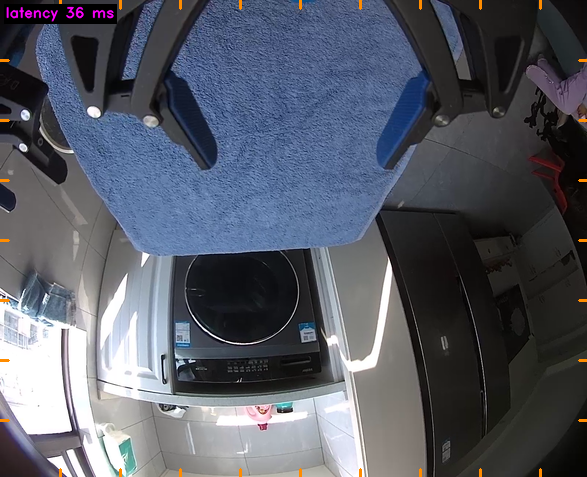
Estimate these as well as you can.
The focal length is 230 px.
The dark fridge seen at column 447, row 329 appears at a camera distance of 92.9 centimetres.
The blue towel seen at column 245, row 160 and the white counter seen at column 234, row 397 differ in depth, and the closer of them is the blue towel.
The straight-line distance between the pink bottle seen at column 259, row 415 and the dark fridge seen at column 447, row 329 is 119.1 centimetres.
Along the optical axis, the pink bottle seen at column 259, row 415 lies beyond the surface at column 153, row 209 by 63.0 centimetres.
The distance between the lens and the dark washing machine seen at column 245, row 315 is 82.6 centimetres.
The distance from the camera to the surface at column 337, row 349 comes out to 85.0 centimetres.
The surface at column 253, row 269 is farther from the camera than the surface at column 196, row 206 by 54.7 centimetres.
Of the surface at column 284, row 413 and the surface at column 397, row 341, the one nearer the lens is the surface at column 397, row 341.
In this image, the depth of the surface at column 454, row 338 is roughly 90.5 centimetres.
